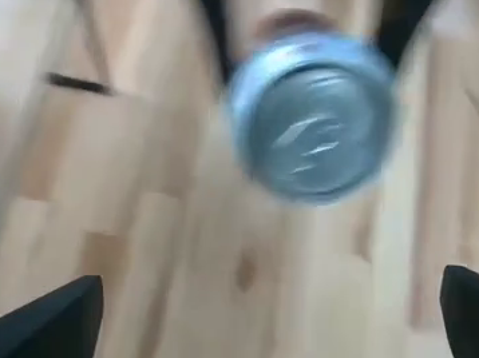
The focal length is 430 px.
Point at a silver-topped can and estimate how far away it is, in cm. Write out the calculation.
Location: (309, 90)
Edge pixels: (311, 32), (311, 202)
Apparent size = 202 - 32 = 170 px
Physical size ≈ 5.8 cm
Distance from the camera = focal length * physical size / apparent size = 430 * 5.8 / 170 = 14.7 cm
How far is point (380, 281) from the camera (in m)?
0.41
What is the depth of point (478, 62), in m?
0.48
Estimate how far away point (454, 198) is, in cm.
43.4
